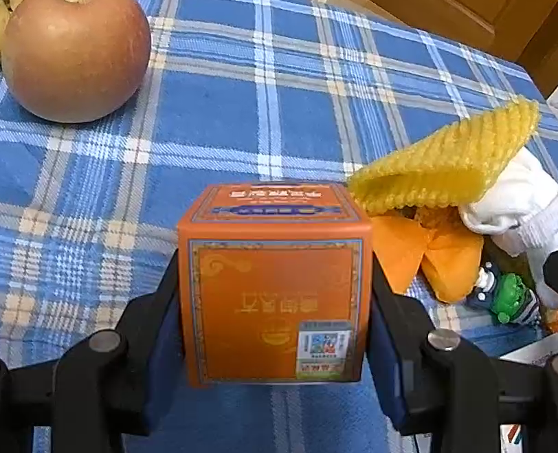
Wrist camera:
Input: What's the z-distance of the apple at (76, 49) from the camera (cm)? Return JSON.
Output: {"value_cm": 14.4}
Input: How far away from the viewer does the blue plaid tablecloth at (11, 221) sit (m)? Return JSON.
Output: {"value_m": 0.152}
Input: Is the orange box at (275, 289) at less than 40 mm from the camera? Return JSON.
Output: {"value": false}
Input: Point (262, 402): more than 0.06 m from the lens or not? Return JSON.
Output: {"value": true}
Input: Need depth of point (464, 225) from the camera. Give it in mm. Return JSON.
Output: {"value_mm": 192}
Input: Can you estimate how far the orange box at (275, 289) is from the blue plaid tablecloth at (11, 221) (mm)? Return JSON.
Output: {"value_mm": 125}
